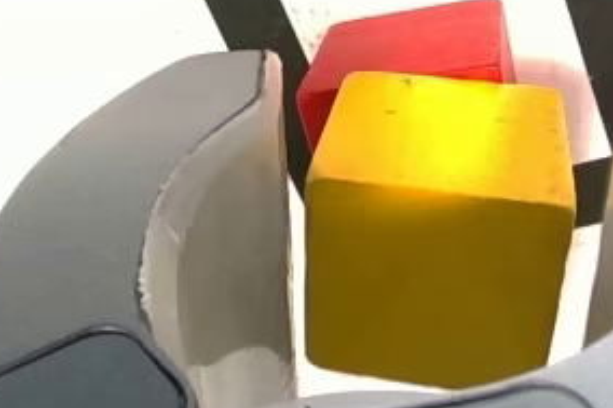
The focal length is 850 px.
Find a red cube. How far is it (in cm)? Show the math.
Location: (454, 42)
Endpoints: (299, 94), (504, 26)
Apparent size = √((504 - 299)² + (94 - 26)²) = 216 px
True size ≈ 4.4 cm
Depth = focal length × true size / apparent size = 850 × 4.4 / 216 = 17.3 cm
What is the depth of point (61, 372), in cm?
7.0
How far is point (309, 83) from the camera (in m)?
0.17
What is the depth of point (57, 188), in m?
0.09
